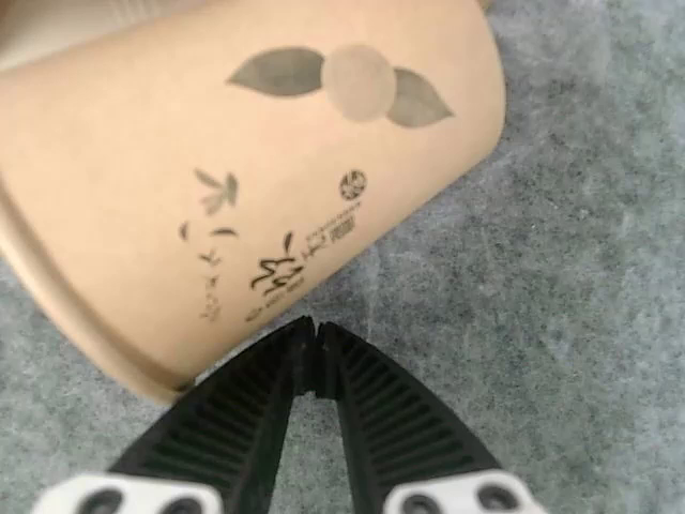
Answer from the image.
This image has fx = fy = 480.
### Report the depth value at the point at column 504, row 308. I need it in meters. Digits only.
0.140

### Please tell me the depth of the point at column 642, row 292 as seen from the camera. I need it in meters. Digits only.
0.143

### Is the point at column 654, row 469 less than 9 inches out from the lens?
yes

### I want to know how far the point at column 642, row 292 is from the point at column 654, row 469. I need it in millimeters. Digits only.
50

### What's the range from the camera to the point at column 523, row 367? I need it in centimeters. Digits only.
13.9

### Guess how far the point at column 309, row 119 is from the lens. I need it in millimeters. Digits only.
83

